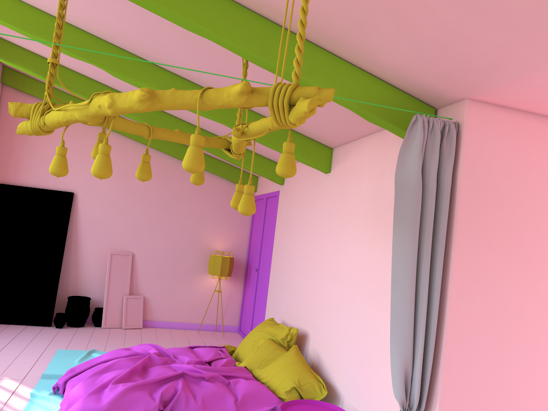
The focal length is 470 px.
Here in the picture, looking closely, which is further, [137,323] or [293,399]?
[137,323]

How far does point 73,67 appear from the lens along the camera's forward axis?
6.30m

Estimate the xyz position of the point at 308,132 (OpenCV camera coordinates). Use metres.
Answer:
(0.38, -0.87, 5.24)

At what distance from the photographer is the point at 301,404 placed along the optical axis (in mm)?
4109

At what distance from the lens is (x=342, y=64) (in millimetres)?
3352

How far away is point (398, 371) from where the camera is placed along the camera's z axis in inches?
126

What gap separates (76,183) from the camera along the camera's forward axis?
816 cm

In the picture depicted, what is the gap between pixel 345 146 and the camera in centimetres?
514

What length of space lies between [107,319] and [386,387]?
5626mm

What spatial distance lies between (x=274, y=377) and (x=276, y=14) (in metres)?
3.39

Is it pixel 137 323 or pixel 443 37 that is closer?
pixel 443 37

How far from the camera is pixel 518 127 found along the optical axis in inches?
132

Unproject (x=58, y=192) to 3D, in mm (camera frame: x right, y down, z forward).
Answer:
(-3640, -314, 8019)

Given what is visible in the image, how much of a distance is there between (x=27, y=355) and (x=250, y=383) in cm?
319

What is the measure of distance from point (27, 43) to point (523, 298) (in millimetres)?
6193

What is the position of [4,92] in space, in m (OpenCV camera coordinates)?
(-4.48, -1.97, 7.88)

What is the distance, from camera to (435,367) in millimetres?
3207

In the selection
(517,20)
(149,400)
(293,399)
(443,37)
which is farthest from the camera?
(293,399)

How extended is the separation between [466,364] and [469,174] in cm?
128

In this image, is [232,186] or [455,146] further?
[232,186]

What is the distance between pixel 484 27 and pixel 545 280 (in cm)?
191

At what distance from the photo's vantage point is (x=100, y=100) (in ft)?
7.51

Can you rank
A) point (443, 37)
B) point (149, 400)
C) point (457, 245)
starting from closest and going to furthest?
point (443, 37)
point (457, 245)
point (149, 400)
